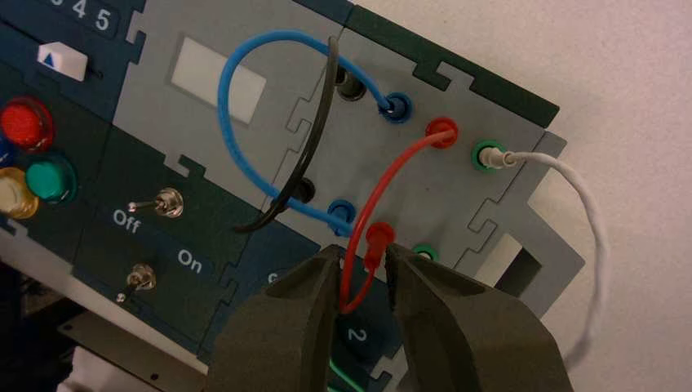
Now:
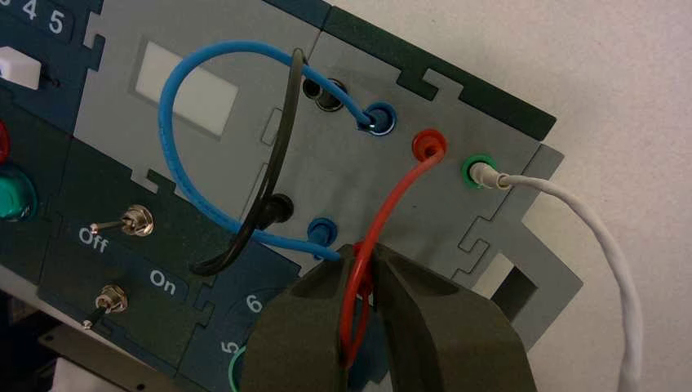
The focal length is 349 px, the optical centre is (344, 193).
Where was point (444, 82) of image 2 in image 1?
[456, 74]
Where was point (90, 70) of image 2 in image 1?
[130, 63]
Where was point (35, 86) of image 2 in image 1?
[81, 78]
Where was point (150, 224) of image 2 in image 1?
[180, 206]
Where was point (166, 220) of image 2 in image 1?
[194, 203]
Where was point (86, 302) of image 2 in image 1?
[117, 281]
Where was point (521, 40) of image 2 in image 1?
[527, 40]
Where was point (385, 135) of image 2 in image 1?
[402, 122]
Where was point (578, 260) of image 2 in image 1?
[583, 250]
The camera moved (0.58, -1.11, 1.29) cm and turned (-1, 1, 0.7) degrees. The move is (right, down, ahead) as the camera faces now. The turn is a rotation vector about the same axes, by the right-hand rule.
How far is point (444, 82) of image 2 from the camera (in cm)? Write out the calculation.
Same point in image 1: (456, 74)
Lens distortion: small
With the camera's turn undone = (456, 74) rotated by (1, -1, -0.7) degrees = (448, 66)
Parallax in y = 66 - 82 = -16 px
Pixels from centre = 66 - 193 = -127 px
Depth = (focal length * move down - pixels from centre * move ahead) / parallax = (349 * (-1.11) - (-127) * 1.29) / (-16) = (-387.39 - (-163.83)) / (-16) = -223.56 / (-16) = 14.0 cm
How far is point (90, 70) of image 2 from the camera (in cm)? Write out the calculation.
Same point in image 1: (130, 63)
Lens distortion: small
With the camera's turn undone = (130, 63) rotated by (1, -1, -0.7) degrees = (118, 57)
Parallax in x = 118 - 90 = 28 px
Pixels from centre = 118 - 344 = -226 px
Depth = (focal length * move right - pixels from centre * move ahead) / parallax = (349 * 0.58 - (-226) * 1.29) / 28 = (202.42 - (-291.54)) / 28 = 493.96 / 28 = 17.6 cm
